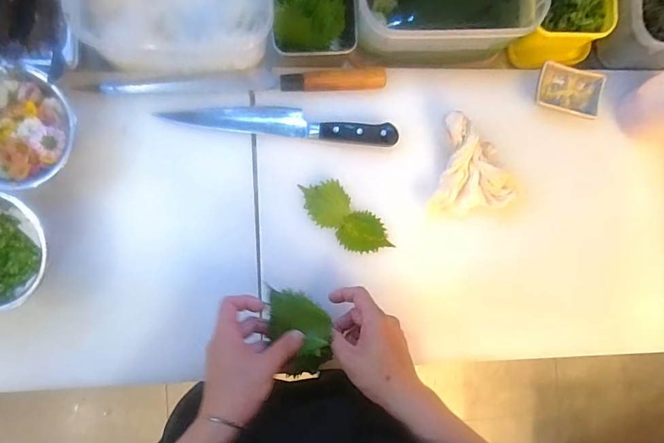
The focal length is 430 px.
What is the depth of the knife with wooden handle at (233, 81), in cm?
56.2
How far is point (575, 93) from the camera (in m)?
0.595
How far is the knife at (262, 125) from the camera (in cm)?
57.1
